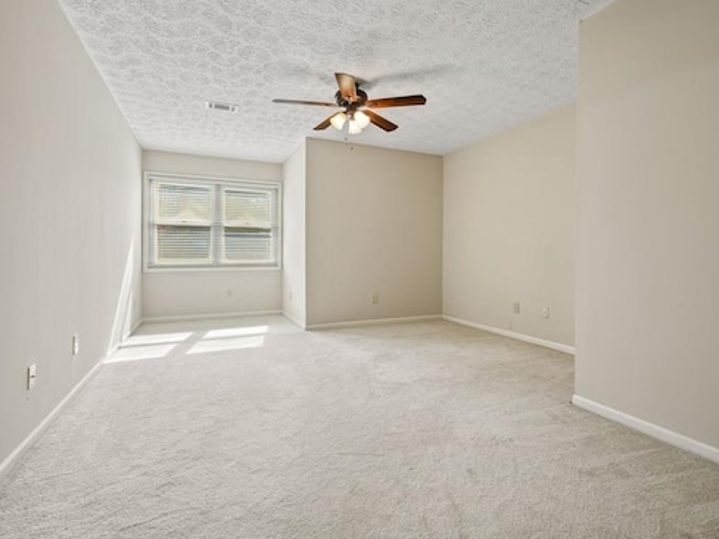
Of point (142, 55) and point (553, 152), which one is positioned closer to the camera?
point (142, 55)

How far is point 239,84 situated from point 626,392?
3741 mm

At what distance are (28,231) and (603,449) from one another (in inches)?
123

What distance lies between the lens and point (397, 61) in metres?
2.91

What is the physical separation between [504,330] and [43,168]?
452 cm

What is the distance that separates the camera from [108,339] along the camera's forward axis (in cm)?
376

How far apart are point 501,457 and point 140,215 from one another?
5.62 meters

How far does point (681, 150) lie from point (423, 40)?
1745 millimetres

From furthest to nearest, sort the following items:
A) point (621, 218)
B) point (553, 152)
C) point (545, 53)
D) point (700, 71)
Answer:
point (553, 152) > point (545, 53) > point (621, 218) > point (700, 71)

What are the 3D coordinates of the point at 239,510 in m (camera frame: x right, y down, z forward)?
(-0.46, 0.93, 1.56)

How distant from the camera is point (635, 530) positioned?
136cm

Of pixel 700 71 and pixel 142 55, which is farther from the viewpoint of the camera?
pixel 142 55

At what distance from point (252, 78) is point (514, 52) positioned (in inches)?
84.5

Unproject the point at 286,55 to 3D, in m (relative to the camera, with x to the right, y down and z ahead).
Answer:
(-0.54, -1.62, 2.86)

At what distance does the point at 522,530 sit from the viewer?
1.38 m

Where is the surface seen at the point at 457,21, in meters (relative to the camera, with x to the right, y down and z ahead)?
(0.64, -1.61, 2.37)

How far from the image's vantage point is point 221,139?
511 cm

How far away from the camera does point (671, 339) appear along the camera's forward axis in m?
1.95

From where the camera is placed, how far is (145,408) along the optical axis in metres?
2.62

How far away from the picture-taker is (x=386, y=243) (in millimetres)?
5579

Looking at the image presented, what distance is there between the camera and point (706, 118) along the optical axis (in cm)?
176

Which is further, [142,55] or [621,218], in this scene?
[142,55]

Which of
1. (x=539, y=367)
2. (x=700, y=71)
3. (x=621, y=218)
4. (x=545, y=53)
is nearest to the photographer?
(x=700, y=71)
